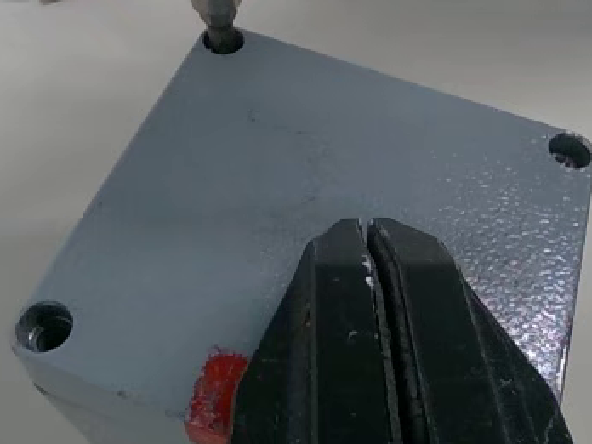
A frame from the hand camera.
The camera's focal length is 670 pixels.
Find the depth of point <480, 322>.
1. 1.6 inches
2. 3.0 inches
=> 2
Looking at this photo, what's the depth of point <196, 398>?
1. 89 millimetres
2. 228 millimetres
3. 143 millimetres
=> 1
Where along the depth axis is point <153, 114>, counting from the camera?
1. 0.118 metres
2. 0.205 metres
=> 1
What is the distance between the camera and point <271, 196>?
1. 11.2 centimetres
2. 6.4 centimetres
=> 1
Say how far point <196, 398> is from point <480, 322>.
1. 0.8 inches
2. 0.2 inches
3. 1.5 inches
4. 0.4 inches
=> 3
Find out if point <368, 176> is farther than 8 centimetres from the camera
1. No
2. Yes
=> 2
